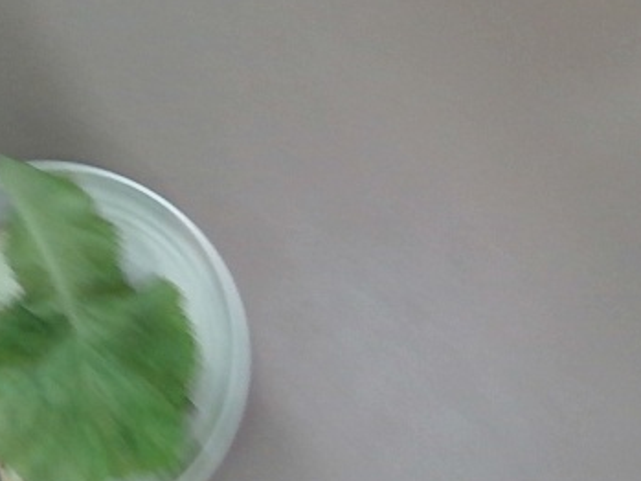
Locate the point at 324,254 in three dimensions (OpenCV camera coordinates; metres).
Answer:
(0.002, 0.009, 0.410)

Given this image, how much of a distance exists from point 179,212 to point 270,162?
2.51 inches

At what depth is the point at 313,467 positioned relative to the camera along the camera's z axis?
0.40 metres

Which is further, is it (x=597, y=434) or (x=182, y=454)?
(x=597, y=434)

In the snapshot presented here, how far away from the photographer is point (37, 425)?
0.36 meters

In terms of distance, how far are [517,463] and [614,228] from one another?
0.499 feet

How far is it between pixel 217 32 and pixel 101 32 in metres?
0.06

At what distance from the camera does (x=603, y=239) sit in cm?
42.7

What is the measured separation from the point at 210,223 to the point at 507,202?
17.4cm

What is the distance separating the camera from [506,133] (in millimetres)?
427

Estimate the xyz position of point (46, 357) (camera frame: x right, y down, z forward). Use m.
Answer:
(-0.139, 0.060, 0.356)

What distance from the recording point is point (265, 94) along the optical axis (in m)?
0.41

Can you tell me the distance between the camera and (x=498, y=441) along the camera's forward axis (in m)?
0.41

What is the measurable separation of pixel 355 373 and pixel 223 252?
103 mm

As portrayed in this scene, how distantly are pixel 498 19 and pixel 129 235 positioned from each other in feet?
0.82

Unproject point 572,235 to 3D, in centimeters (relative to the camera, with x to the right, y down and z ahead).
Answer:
(15.0, -0.2, 42.5)

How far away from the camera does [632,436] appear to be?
16.47 inches

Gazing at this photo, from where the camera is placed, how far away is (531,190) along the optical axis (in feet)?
1.40

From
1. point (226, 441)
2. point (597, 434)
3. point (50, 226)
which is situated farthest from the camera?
point (597, 434)

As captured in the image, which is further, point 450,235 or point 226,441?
point 450,235

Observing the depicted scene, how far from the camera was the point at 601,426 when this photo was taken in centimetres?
41.7

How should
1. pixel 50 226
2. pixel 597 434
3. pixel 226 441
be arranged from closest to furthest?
pixel 50 226
pixel 226 441
pixel 597 434

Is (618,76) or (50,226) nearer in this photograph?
(50,226)
